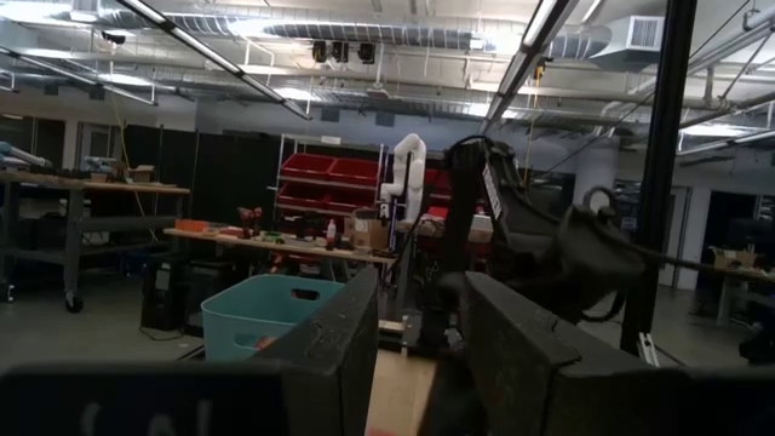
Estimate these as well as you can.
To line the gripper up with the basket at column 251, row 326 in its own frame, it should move 18.9 cm to the left and 24.0 cm down.
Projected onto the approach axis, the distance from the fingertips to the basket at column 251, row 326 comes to 32.6 cm.
